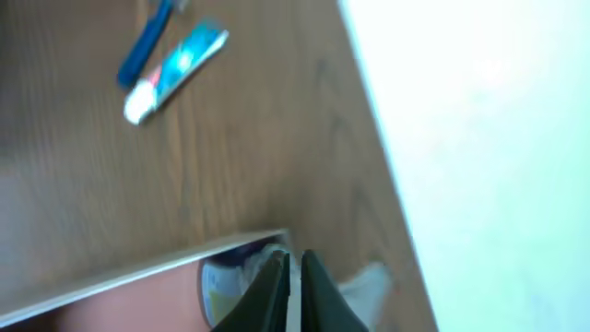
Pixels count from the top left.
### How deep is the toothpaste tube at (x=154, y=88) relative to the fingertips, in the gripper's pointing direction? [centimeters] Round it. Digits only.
20

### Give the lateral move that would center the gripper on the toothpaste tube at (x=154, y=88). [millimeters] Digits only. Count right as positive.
-126

